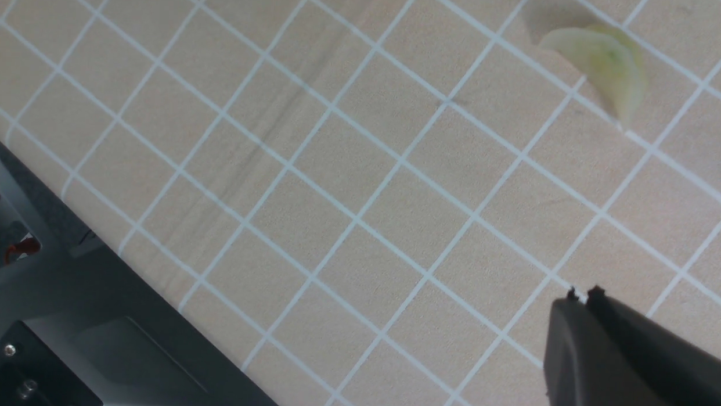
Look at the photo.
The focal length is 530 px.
Operator: Distance from the spot at (664, 295) to the spot at (357, 20) (millimeters)? No need to be exact.
Robot: approx 215 mm
Operator: Who's closer to the camera, the spot at (643, 256) or the spot at (165, 255)?
Robot: Should be the spot at (643, 256).
Operator: If I'm looking through this camera, how far away is the spot at (664, 295) (millimeters)? No need to be exact.
Robot: 260 mm.
Operator: Find the distance between the spot at (165, 255) and the spot at (37, 48). Answer in millimeters. No need to be exact.
Robot: The distance is about 148 mm.
Operator: I want to know how far the spot at (100, 46) is from the spot at (569, 291). Answer in millimeters. No need to be exact.
Robot: Close to 298 mm.
Operator: How far is the spot at (357, 20) from me, looking through this camera (millimeters)? No need to be exact.
Robot: Maybe 292 mm.
